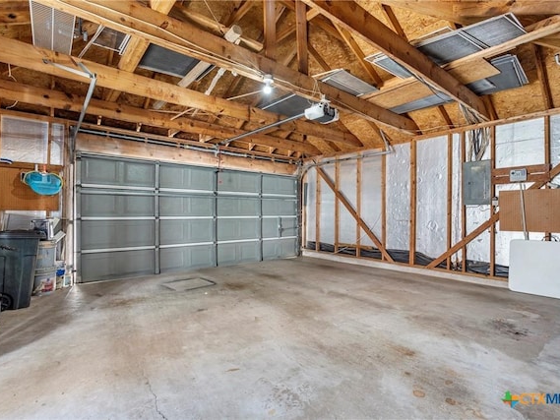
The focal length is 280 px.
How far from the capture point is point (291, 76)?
3116mm

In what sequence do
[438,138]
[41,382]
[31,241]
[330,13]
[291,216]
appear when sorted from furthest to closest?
1. [291,216]
2. [438,138]
3. [31,241]
4. [330,13]
5. [41,382]

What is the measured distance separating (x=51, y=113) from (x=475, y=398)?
6163mm

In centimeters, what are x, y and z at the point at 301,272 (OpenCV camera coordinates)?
(42, 125, 565)

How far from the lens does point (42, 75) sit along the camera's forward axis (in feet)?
13.0

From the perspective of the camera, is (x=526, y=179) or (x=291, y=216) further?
(x=291, y=216)

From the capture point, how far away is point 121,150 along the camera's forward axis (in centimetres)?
511

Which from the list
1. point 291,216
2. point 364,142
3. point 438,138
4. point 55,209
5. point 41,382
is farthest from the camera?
point 291,216

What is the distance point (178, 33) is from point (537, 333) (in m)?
4.35

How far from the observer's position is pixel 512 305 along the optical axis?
147 inches

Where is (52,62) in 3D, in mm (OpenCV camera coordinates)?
(-2313, -1499, 2805)

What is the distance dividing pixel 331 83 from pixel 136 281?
441 centimetres

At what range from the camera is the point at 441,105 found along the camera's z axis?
5101mm

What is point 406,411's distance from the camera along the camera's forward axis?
1697mm

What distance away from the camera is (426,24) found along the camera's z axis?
11.8 ft

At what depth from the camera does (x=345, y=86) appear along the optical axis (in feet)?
12.6

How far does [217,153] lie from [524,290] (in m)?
5.95

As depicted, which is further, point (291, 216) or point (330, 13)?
point (291, 216)

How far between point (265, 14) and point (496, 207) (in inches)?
184

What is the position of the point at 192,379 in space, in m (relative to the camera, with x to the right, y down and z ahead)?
(-0.62, 1.19, 1.97)

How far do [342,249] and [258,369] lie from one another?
5325mm

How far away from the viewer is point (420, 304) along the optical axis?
3.72 meters

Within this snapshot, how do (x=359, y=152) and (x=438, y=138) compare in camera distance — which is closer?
(x=438, y=138)
